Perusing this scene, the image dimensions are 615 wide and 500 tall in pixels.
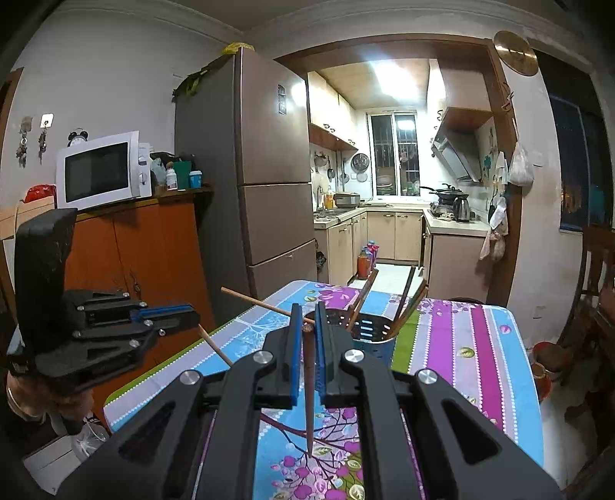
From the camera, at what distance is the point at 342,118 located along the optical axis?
103.32 inches

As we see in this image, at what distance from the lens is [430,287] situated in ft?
5.341

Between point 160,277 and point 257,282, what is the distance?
1.452 ft

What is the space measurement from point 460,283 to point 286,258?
4.265ft

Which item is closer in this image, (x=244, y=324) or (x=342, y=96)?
(x=244, y=324)

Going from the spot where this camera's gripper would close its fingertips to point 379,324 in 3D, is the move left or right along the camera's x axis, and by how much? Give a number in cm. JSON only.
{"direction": "right", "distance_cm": 11.5}

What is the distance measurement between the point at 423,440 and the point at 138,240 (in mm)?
993

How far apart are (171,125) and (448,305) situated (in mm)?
1650

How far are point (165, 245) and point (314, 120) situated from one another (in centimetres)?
168.6

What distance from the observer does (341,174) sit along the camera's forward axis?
3.514 m

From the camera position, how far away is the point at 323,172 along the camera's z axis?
304.5 cm

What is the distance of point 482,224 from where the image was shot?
5.327 feet

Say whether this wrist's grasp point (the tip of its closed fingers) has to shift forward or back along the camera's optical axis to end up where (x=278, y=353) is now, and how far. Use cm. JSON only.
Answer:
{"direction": "back", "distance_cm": 4.3}

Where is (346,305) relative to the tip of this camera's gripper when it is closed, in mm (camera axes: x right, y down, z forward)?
(109, 115, 555)

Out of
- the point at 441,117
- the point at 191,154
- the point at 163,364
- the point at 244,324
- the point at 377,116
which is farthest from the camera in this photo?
the point at 377,116

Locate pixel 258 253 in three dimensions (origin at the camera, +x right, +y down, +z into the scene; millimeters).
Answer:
(-227, -4, 1049)

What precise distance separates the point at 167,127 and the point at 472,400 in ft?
5.691

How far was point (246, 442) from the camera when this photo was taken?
4.4 cm

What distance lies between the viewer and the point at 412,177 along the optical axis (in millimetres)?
3214

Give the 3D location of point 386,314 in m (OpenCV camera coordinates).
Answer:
(0.212, 0.166, 0.613)

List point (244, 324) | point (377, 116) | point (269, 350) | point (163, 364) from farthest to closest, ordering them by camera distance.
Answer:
point (377, 116) > point (244, 324) > point (163, 364) > point (269, 350)

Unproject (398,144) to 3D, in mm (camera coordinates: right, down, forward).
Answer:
(1359, -1679, 3157)

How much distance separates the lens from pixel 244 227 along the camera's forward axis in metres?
0.986

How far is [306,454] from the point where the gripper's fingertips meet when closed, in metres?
0.281

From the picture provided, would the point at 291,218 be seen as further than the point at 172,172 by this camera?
Yes

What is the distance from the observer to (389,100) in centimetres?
267.8

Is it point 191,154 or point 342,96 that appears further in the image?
point 342,96
